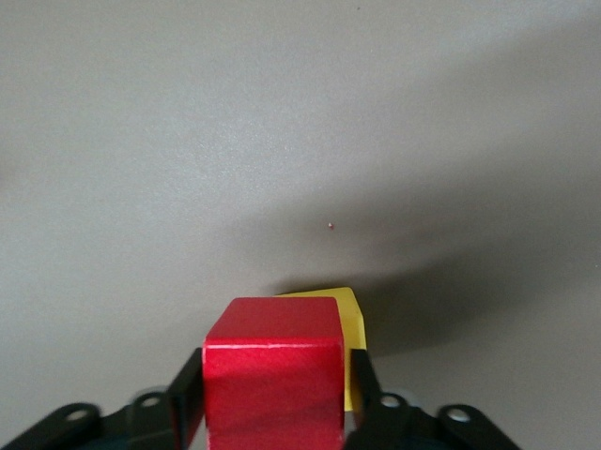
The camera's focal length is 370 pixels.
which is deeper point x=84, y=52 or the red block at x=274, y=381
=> Point x=84, y=52
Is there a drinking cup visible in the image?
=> No, there is not.
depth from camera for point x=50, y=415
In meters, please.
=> 0.104 metres
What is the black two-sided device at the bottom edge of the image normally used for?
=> It is normally used for grasping and holding objects.
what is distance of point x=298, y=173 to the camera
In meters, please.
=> 0.210 metres
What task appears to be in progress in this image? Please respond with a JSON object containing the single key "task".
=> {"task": "handling red and yellow blocks with a gripper"}
